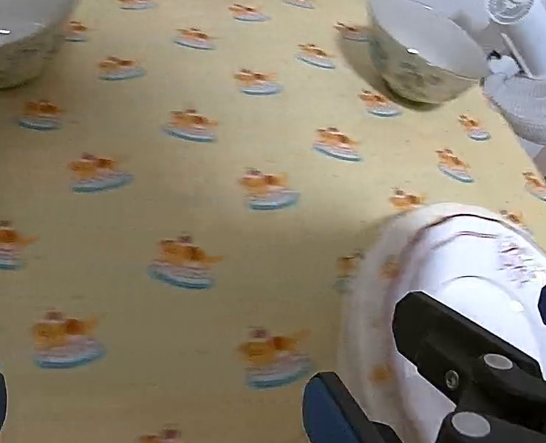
pixel [202, 422] range from camera ... 21.5 centimetres.
shallower of pixel [109, 148] and pixel [398, 150] ... Pixel [109, 148].
lens-to-pixel [297, 198] distance ... 31.4 centimetres.
pixel [203, 395] camera range ... 22.4 centimetres.
pixel [431, 414] depth ... 20.0 centimetres.
pixel [82, 201] camera distance ... 26.9 centimetres.
distance pixel [202, 422] to pixel [431, 414] ... 11.7 centimetres.
pixel [203, 395] → pixel [297, 198] length ... 14.8 centimetres.
